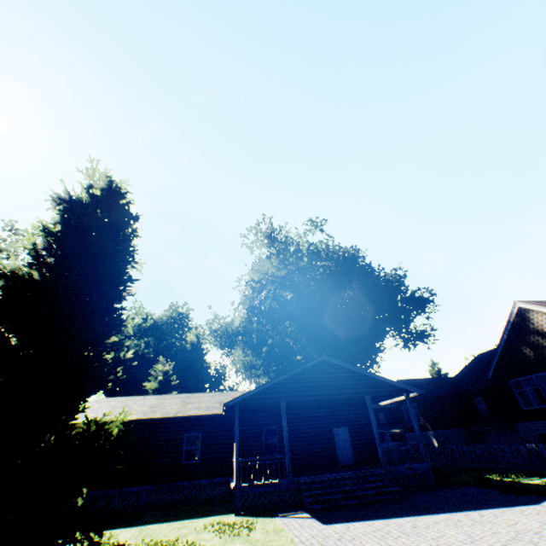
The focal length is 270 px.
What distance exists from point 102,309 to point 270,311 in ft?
74.4

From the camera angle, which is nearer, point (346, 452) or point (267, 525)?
point (267, 525)

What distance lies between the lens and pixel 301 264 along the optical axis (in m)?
33.7

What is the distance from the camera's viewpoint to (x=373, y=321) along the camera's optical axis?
116 ft

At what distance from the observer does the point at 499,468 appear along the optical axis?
19.4 meters

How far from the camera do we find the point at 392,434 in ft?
163

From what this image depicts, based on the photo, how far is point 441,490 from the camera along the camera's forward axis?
1341cm

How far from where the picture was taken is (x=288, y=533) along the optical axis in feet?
29.6

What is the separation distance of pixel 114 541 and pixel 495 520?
41.4ft

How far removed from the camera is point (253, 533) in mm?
9359

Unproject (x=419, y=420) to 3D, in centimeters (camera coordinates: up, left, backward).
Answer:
(-1845, -1834, -3422)

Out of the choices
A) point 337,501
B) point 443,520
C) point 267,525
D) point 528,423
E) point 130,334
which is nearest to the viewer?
point 443,520

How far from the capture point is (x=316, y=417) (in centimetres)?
1923

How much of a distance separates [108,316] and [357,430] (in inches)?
709

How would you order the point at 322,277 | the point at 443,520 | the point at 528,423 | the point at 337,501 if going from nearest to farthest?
the point at 443,520
the point at 337,501
the point at 528,423
the point at 322,277

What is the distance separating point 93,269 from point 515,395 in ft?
94.7

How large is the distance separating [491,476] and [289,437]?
11.9m

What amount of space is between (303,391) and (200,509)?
7.87 m

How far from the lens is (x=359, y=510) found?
36.1 ft

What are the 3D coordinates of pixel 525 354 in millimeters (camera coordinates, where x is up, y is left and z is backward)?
(-6062, -18757, -20312)

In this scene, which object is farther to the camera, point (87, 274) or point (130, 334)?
point (130, 334)

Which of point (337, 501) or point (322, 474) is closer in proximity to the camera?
point (337, 501)

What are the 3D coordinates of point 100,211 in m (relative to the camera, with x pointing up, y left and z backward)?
(2.37, 6.61, -10.45)
